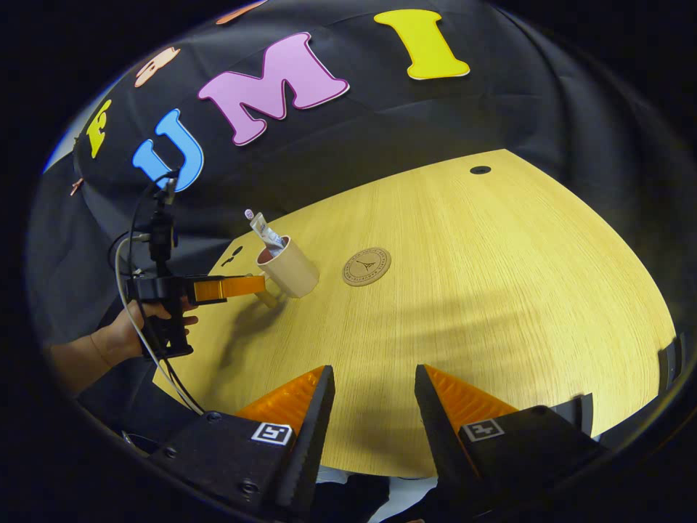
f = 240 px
What's the range from the camera to the point at column 342, row 158? Report lengths in millimetres. A rough figure will do. Approximately 606 mm
Where along the depth axis is the point at column 534, row 137, counting from the camera? Report lengths in millimetres. A rough figure will do. Approximately 404 mm
Checking: how far is the point at column 237, row 359 from my camera right now? Report lengths in millimetres. A rough figure will do. Approximately 362 mm
When you look at this picture and think about how far things are from the camera, which would you say is nearer, the point at column 457, row 383 or the point at column 367, row 434? The point at column 457, row 383
From where the camera stands, is the point at column 520, row 288 or the point at column 537, row 195 closer? The point at column 520, row 288
Between the point at column 534, row 137 and the point at column 520, row 288, what's the distance? Report lengths in millimetres. A rough figure will do. Approximately 573 mm
Quick check: how far is the point at column 537, row 195 from the point at column 342, row 158? Report lengths in millimetres. A rough figure will do. Approximately 509 mm
